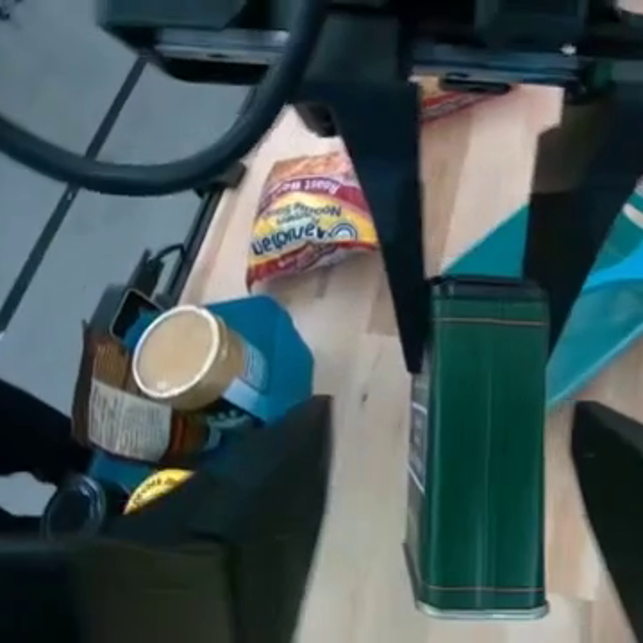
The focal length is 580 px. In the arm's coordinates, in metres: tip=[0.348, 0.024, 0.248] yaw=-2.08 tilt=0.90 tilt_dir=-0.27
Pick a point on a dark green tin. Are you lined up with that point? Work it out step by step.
Dark green tin: at (474, 543)
Spot straight below the gripper: (485, 466)
Offset right in the picture ~ -0.005 m
Offset up in the picture ~ -0.016 m
Picture right, in the arm's axes = (cos(yaw), sin(yaw)) = (cos(-2.08), sin(-2.08)) = (-0.487, -0.873)
Picture up, in the arm's axes = (-sin(yaw), cos(yaw)) = (0.873, -0.487)
Move = offset right * picture right + offset up * picture up = -0.005 * (-0.487, -0.873) + (-0.016) * (0.873, -0.487) = (-0.012, 0.012) m
Target = tip + move = (0.348, 0.024) + (-0.012, 0.012) = (0.336, 0.036) m
Distance to move = sqrt((-0.012)**2 + 0.012**2) = 0.017 m
Lined up (within 0.02 m)? 0.017 < 0.02, so yes
